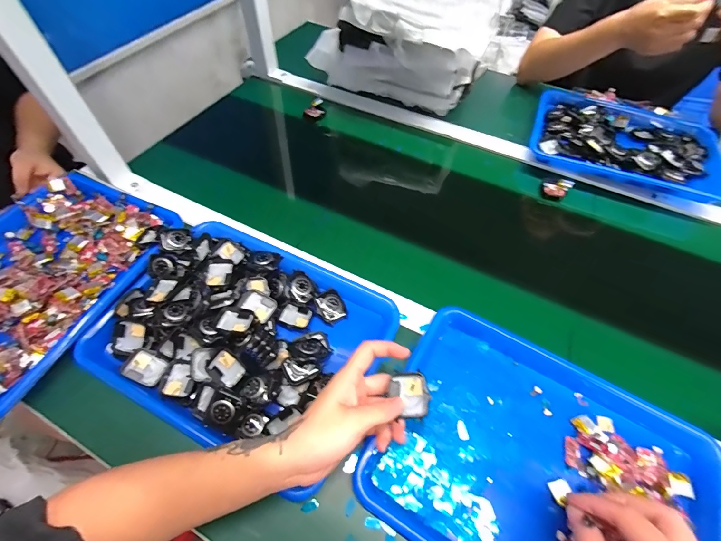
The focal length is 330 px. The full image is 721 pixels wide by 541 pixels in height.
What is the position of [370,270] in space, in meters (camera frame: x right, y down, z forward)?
(0.030, 0.003, 1.043)

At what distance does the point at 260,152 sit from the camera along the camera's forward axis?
0.866m

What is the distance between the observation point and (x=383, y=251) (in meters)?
1.043

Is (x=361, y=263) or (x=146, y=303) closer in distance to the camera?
(x=146, y=303)

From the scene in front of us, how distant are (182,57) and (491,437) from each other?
1581 mm

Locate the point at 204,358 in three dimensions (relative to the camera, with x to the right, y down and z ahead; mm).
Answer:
(-178, 101, 372)

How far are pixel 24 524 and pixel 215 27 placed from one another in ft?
5.042

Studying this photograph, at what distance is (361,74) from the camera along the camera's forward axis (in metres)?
0.701

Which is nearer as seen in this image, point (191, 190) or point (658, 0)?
point (658, 0)

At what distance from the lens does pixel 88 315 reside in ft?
1.309

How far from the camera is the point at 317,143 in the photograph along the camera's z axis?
97.3 centimetres

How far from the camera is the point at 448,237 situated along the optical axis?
1.038 meters

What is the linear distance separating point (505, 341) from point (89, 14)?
1.144 m

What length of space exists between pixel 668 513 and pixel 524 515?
12.1 centimetres

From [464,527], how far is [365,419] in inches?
6.44

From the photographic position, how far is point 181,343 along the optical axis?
39.0 centimetres

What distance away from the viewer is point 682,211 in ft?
1.963

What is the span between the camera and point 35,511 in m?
0.264

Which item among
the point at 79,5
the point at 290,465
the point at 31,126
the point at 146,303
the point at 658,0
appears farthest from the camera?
the point at 79,5

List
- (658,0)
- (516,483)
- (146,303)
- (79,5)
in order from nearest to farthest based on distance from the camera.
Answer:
(516,483), (146,303), (658,0), (79,5)

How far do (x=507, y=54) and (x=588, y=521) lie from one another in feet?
4.520

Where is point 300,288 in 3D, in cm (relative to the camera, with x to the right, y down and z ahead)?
(-8.1, 2.4, 43.7)
